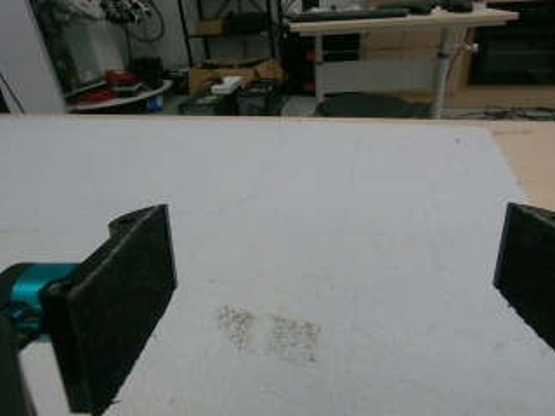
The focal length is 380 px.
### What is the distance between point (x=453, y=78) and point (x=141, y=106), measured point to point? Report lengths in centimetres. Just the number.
231.7

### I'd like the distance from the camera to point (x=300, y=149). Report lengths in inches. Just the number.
14.7

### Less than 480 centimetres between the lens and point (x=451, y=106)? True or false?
True.

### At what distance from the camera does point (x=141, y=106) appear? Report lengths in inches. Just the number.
115.0

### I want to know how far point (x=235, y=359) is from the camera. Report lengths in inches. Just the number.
6.6

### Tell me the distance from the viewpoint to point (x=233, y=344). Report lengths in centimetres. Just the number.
17.6

